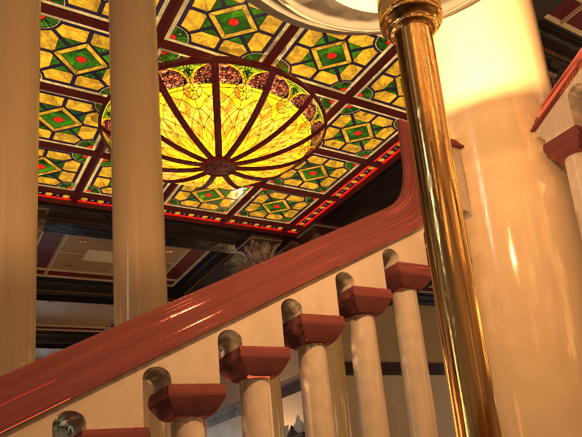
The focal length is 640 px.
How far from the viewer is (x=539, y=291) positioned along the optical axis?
1.42 meters

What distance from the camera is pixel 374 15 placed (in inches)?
43.3

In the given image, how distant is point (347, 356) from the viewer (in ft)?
50.7

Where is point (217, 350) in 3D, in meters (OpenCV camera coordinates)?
(-0.12, 0.23, 1.09)

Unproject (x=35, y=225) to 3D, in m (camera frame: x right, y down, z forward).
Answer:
(-1.61, 0.06, 4.28)

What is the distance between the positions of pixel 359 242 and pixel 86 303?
1479cm

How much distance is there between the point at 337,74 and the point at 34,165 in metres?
4.64

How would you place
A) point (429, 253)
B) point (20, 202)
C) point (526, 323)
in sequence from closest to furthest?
point (429, 253) < point (526, 323) < point (20, 202)

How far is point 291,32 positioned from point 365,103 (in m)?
1.74

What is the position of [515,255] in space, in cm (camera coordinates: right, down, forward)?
(53, 8, 146)

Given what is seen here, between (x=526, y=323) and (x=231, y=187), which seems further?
(x=231, y=187)

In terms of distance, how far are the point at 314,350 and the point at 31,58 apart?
13.6 ft

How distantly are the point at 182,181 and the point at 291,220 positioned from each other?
3131 mm

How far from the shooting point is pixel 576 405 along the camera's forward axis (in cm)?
130

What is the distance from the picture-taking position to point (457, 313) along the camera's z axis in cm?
69

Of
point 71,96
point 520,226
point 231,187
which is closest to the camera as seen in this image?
point 520,226

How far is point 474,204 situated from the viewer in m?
1.57

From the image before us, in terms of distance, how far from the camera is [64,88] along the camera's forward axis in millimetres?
8120

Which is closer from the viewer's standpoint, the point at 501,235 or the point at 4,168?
the point at 501,235

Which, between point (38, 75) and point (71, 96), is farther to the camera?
point (71, 96)

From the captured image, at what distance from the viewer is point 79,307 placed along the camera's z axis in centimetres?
1544

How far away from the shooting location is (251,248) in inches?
463

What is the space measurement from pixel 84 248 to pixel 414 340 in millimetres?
11775
